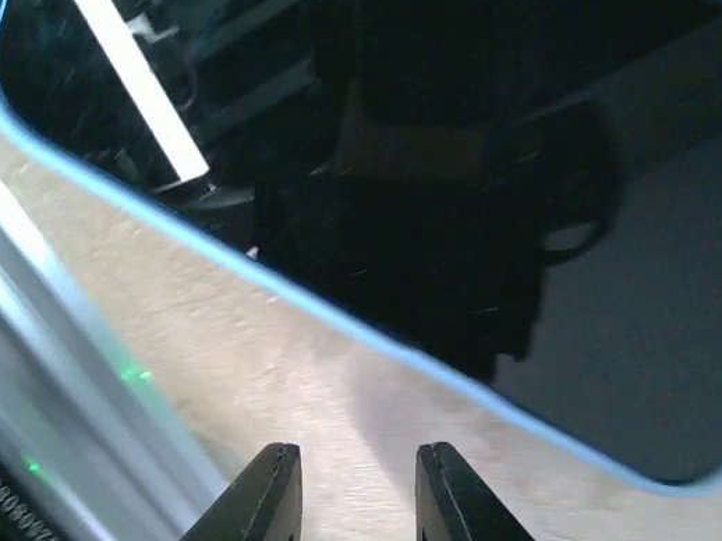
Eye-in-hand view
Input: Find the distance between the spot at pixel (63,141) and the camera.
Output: approx. 8.8 cm
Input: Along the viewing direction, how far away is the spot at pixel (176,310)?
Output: approx. 11.2 cm
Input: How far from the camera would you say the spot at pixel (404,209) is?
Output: approx. 8.9 cm
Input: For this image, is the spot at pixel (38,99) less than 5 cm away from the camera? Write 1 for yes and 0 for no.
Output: 0
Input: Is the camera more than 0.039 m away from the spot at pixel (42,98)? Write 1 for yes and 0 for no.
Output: 1
